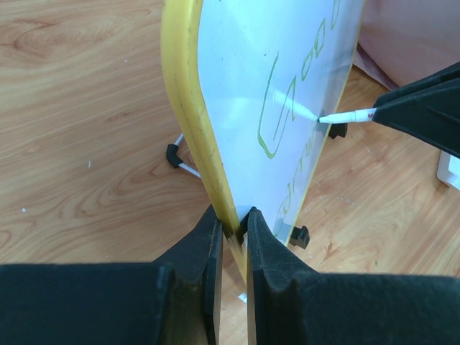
1. What advance is still needed to bring the fingertips level with the white marker at (x=361, y=115), in mm? Use a full sentence.
Along where the gripper points, the separation between its tips and the white marker at (x=361, y=115) is 117 millimeters.
2. need to line the fingers up with the white marker at (x=361, y=115), which way, left or right? Use a full sentence.
With the gripper as reference, the white marker at (x=361, y=115) sits to the right.
3. The board at (x=256, y=57): how far in front of the fingers, along the direction the hand points, in mm? Use a full sentence.
In the gripper's forward direction, the gap from the tips to the board at (x=256, y=57) measures 12 millimeters.
4. how much do we shift the wrist sideways to center the fingers on the board at (x=256, y=57)
(Unit: mm) Use a full sentence.
I need to move sideways to line up with the board at (x=256, y=57), and the move is 7 millimeters right.
